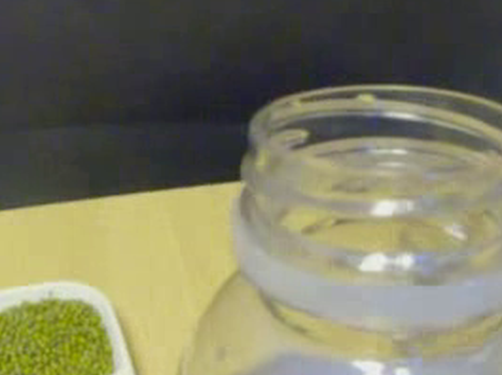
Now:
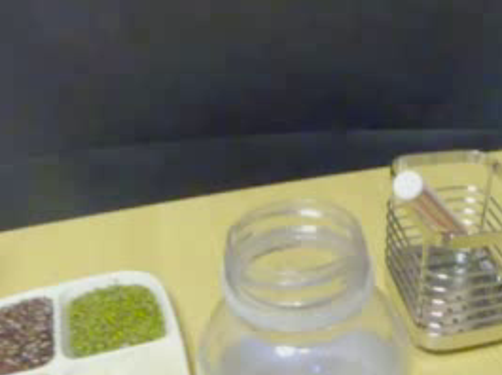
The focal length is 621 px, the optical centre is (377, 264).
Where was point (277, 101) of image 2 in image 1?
[251, 86]
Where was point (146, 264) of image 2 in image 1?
[89, 273]
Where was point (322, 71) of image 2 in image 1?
[306, 54]
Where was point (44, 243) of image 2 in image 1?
out of view
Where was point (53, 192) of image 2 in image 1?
out of view
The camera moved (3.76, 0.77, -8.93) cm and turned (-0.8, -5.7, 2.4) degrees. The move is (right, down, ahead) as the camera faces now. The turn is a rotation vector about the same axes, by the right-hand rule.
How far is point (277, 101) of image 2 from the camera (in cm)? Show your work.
Same point in image 1: (251, 86)
Lens distortion: too large to triangulate
Depth by eye ≈ 65.3 cm
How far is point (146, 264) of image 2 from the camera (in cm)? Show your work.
Same point in image 1: (89, 273)
Lens distortion: too large to triangulate
Depth by eye ≈ 45.9 cm
